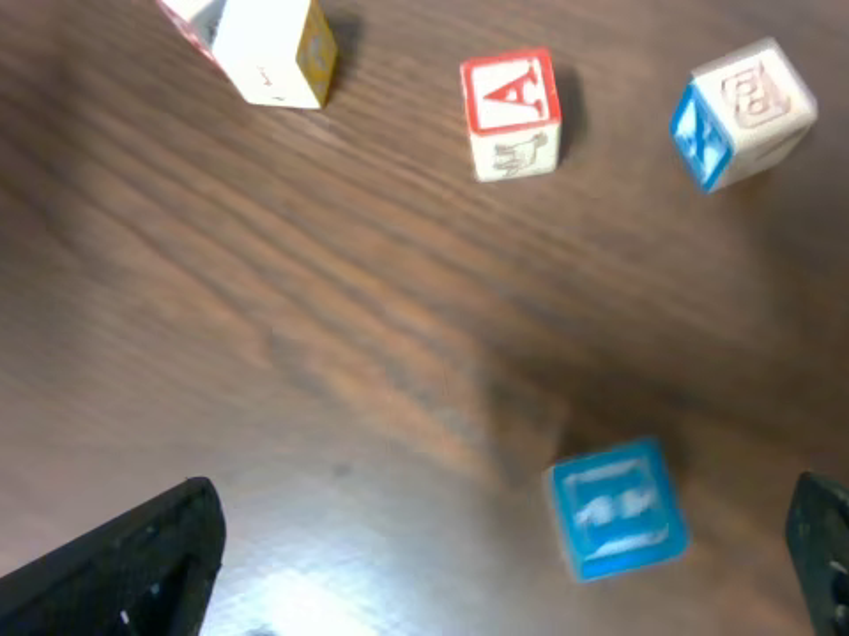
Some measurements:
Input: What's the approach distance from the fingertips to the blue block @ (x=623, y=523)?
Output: 4.4 cm ahead.
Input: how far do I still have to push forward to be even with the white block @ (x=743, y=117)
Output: 11.6 cm.
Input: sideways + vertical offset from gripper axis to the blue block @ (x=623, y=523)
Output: In the gripper's own frame, pointing the fingers straight at the blue block @ (x=623, y=523) calls for a shift of 3.4 cm right and 4.2 cm down.
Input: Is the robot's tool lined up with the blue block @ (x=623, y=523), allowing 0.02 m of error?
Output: no
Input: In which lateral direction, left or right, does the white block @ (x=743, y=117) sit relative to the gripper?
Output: I'd say right.
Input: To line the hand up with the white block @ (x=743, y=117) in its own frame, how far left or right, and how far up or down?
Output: Move the gripper 7.7 cm right and 5.4 cm up.
